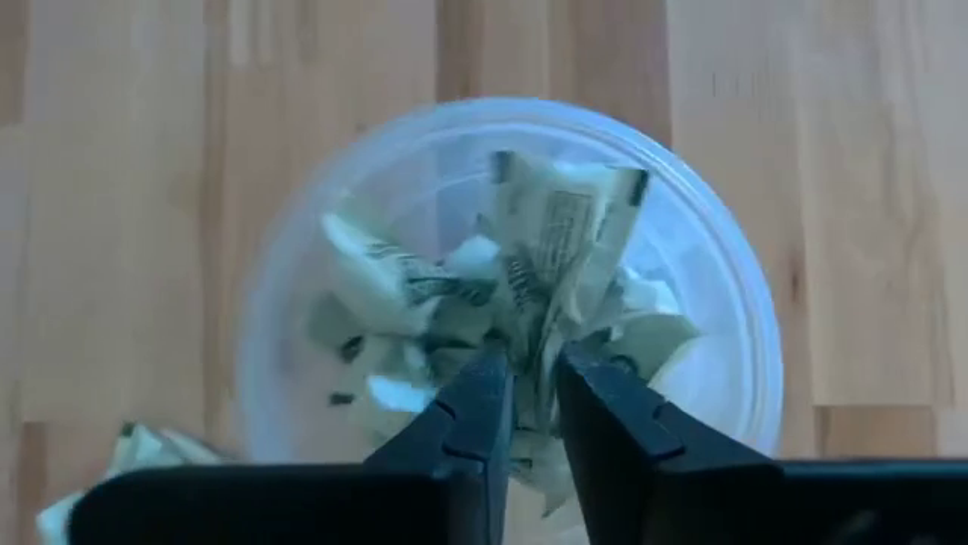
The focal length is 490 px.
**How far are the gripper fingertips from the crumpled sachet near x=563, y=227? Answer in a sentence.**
Right now, the crumpled sachet near x=563, y=227 is 0.03m from the gripper tips.

